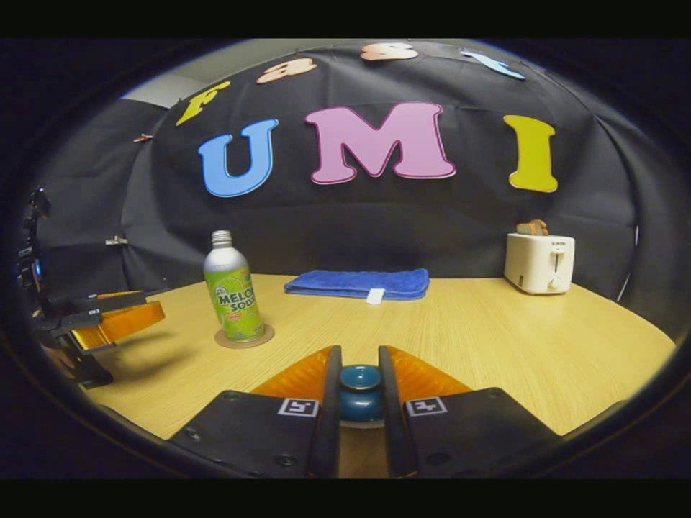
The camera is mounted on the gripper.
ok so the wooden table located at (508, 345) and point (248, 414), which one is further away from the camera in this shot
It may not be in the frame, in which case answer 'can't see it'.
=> The wooden table located at (508, 345) sits farther back.
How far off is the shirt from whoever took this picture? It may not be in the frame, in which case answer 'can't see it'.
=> can't see it
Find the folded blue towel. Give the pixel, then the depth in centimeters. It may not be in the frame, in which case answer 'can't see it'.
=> (358, 283), 53.0 centimeters
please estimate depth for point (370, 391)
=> The camera is 9.1 centimeters from point (370, 391).
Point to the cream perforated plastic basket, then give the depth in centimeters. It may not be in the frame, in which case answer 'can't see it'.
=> can't see it
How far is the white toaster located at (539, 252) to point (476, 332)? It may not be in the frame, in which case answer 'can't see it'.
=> Roughly 26.7 centimeters.
